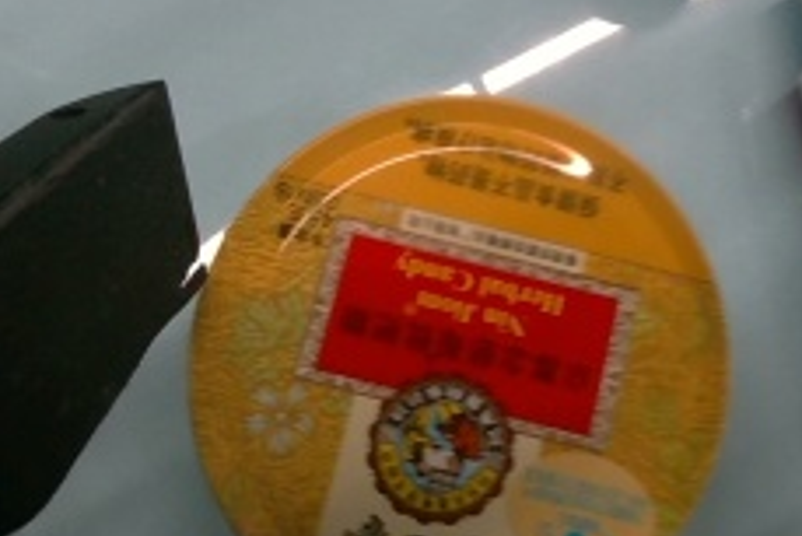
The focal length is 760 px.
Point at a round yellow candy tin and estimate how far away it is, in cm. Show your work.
Position in the image: (460, 348)
Edges: (194, 350), (726, 350)
Apparent size = 726 - 194 = 532 px
Actual size ~ 6.8 cm
Distance = focal length * actual size / apparent size = 760 * 6.8 / 532 = 9.7 cm
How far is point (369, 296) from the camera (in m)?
0.096
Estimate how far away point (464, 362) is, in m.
0.096
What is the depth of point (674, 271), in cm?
10.1
